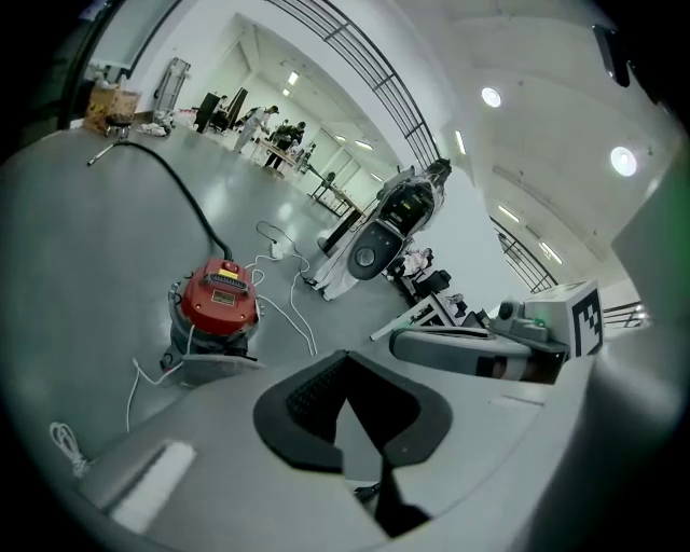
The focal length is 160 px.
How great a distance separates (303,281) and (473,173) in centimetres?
803.4

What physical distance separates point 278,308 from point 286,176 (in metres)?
4.35

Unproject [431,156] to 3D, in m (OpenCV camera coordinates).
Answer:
(2.803, -3.778, 4.213)

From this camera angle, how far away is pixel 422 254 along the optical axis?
12.246 ft

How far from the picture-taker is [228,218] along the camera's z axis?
122.5 cm

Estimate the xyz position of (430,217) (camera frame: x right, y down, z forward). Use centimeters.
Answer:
(61.9, -40.8, 105.9)

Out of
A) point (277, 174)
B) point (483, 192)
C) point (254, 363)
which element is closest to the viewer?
point (254, 363)

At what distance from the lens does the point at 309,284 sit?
4.663 ft

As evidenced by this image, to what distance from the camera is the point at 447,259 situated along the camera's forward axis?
368.4 centimetres

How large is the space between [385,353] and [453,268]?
314.5cm

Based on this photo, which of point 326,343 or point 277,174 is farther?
point 277,174

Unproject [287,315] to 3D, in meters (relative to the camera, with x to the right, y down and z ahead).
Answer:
(-0.390, 0.283, 1.056)

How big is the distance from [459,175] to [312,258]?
503.3 centimetres

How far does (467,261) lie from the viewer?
3.42m

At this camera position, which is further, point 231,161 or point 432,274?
point 432,274

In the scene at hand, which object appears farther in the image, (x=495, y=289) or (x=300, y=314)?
(x=495, y=289)

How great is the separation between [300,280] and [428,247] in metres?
3.73

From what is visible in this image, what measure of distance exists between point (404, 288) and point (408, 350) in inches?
170.29

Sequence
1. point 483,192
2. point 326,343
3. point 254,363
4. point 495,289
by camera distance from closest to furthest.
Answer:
1. point 254,363
2. point 326,343
3. point 495,289
4. point 483,192

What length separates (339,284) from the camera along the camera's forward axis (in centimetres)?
145.9

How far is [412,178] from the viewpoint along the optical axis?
40.12 inches

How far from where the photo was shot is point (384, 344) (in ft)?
5.56

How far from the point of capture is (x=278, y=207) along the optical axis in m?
2.16
